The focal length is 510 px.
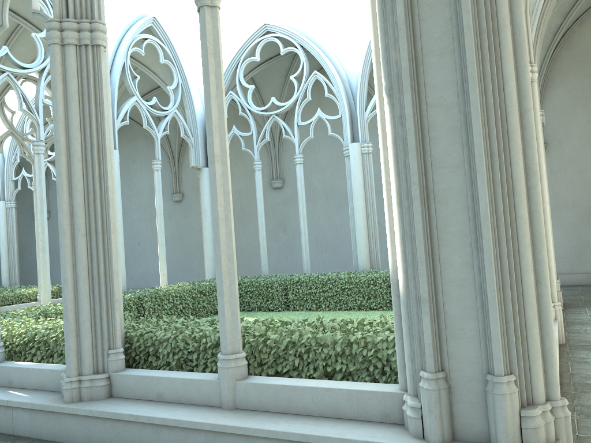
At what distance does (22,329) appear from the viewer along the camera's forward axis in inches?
252

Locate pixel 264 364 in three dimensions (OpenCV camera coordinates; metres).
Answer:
(-0.29, 1.35, 4.81)

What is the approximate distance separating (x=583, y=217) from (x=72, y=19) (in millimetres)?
13840

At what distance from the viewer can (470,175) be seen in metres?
3.27

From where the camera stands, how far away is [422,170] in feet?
11.1

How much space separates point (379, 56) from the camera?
377 cm

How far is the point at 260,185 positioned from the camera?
14.1m

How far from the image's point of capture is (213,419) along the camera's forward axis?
4.05 m

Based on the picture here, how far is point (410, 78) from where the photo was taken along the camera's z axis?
338cm

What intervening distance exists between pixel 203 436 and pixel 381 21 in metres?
3.44

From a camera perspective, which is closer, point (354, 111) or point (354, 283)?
point (354, 283)

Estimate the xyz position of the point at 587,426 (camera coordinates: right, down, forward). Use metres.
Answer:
(2.43, 1.71, 4.27)

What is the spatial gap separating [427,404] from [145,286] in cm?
1959

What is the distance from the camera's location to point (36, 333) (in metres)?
6.20

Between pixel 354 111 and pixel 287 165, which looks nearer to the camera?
pixel 354 111

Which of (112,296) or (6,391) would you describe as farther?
(6,391)

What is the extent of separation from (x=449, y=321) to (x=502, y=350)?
0.36 m

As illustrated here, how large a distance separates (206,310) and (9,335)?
21.7 ft

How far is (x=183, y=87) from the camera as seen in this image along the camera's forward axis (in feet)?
45.9

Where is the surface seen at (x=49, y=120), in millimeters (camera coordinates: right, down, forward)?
(-7513, -3099, 15658)

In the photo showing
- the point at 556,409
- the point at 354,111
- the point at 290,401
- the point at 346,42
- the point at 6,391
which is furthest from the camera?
the point at 346,42

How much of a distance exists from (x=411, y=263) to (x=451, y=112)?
3.35 feet

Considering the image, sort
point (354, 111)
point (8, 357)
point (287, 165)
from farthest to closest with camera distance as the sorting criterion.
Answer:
point (287, 165)
point (354, 111)
point (8, 357)
